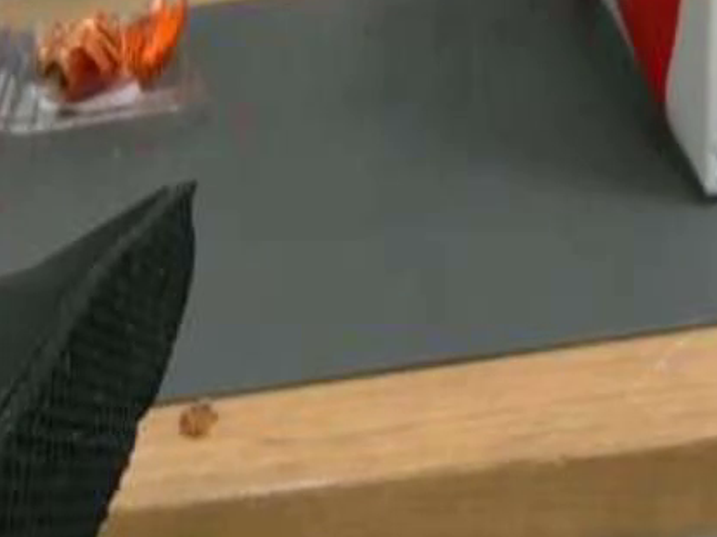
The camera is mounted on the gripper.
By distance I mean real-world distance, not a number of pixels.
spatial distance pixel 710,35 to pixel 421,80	189 millimeters
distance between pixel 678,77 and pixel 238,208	176 millimeters
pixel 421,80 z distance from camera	425 millimeters
